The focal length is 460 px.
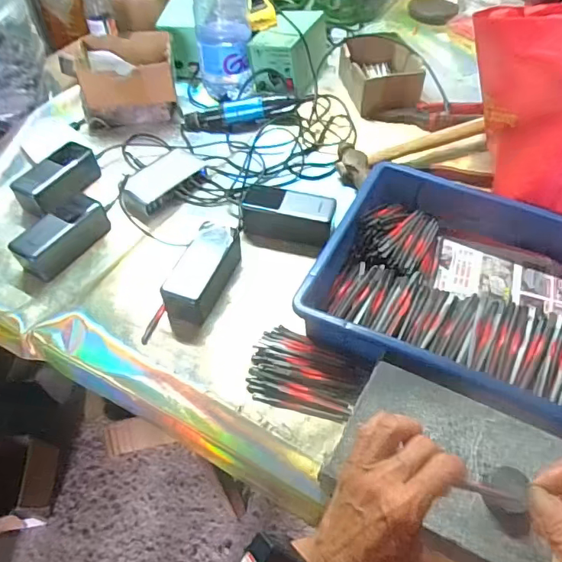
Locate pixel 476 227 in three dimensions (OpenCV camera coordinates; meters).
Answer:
(0.280, -0.074, 0.650)

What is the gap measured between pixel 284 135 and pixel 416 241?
28.5 cm

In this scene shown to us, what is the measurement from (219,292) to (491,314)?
32.7 cm

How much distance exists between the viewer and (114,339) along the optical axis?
563mm

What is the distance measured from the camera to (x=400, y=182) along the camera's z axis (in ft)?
2.11

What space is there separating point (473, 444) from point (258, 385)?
0.23 m

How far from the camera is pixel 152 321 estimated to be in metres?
0.57

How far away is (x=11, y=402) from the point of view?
3.033ft

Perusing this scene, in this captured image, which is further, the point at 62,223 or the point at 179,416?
the point at 62,223

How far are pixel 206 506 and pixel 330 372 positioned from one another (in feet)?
1.97

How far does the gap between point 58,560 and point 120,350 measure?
1.963ft

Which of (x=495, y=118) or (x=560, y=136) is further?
(x=495, y=118)

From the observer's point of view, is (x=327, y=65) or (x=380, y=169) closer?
(x=380, y=169)

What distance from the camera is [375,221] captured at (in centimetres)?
60.8

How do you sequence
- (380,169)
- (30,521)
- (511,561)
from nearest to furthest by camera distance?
(511,561) → (380,169) → (30,521)

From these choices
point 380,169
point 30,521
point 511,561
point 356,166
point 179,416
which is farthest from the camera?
point 30,521

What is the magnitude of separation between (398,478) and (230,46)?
0.79 meters

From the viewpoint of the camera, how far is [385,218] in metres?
0.61

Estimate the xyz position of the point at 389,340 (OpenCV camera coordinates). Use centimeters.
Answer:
(11.6, 6.5, 48.2)

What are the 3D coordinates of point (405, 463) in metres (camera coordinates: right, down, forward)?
(0.081, 0.119, 0.289)

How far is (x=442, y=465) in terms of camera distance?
0.28 m

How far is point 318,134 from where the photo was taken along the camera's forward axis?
0.81 meters

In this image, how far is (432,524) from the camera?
0.38 meters
